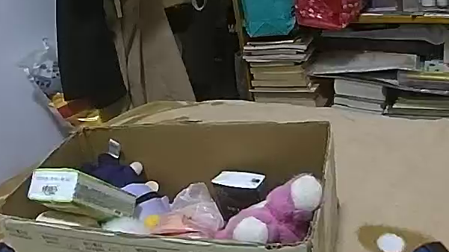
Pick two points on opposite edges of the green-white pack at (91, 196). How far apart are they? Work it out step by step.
True size ≈ 9.0 cm
Edges: (30, 180), (136, 208)
Size in the image = √((136 - 30)² + (208 - 180)²) = 110 px
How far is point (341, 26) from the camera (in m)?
1.133
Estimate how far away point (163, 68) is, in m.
1.373
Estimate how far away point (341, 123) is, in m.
0.617
